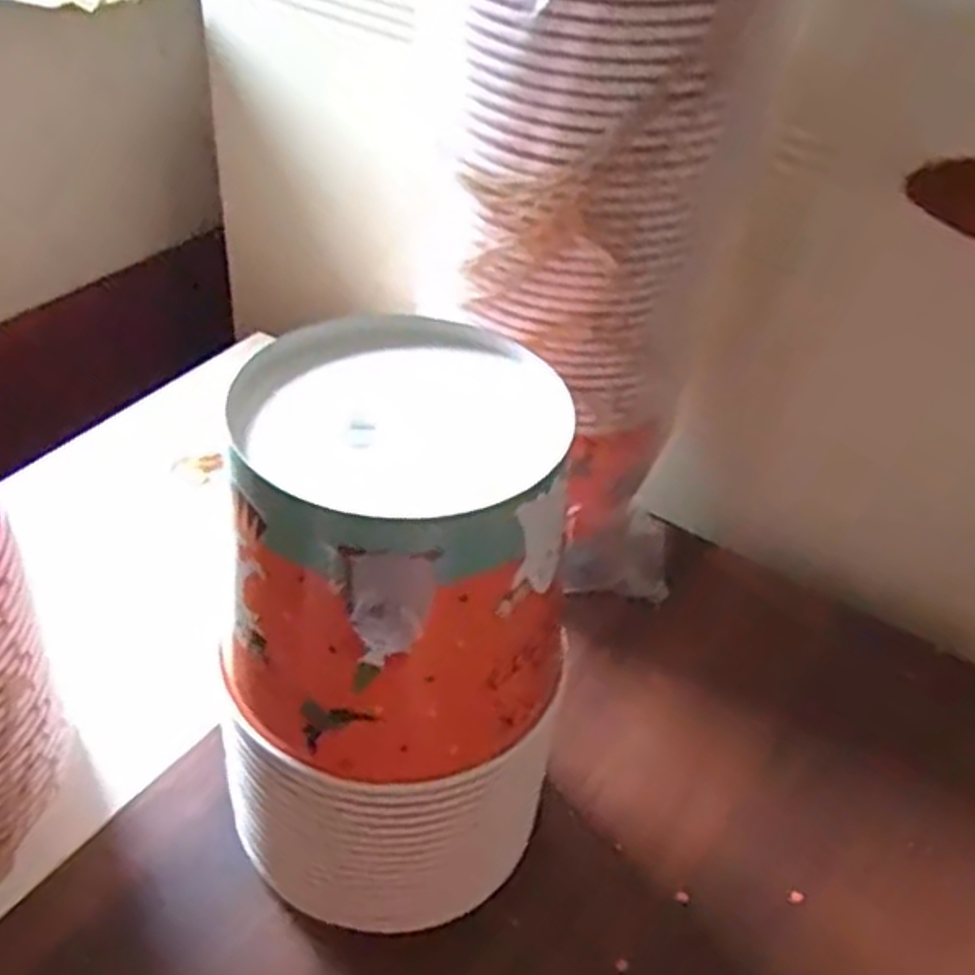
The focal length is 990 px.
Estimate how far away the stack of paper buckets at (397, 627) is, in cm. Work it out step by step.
Edge pixels: (401, 316), (389, 934)
True size ≈ 28.5 cm
Size in pixels = sqrt((401 - 389)^2 + (934 - 316)^2) = 618 px
Distance = focal length * true size / size in pixels = 990 * 28.5 / 618 = 45.7 cm
